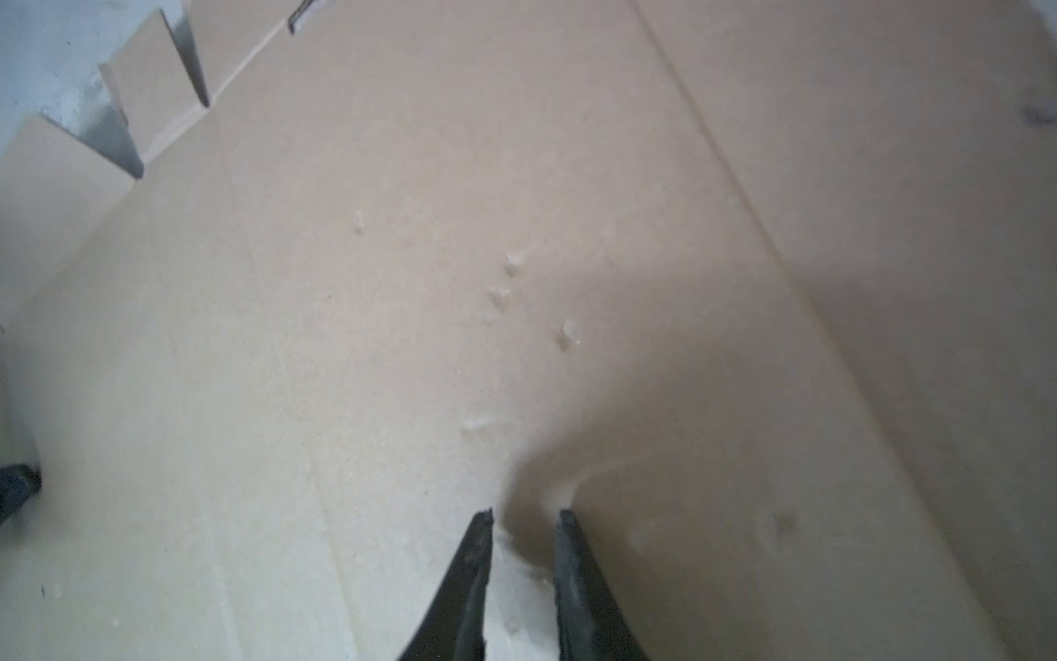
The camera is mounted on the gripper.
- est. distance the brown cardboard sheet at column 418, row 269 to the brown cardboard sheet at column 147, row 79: 7 inches
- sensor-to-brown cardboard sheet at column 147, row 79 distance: 7 inches
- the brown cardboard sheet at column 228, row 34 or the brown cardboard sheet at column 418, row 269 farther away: The brown cardboard sheet at column 228, row 34
